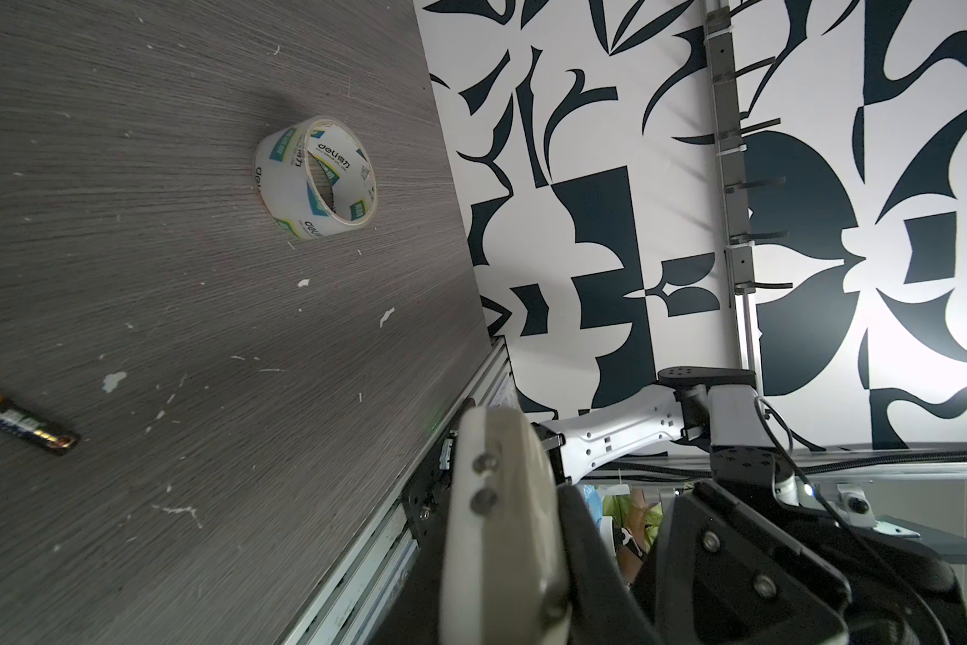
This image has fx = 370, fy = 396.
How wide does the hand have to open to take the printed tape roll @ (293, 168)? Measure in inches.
3.8
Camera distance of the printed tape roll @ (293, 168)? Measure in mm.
275
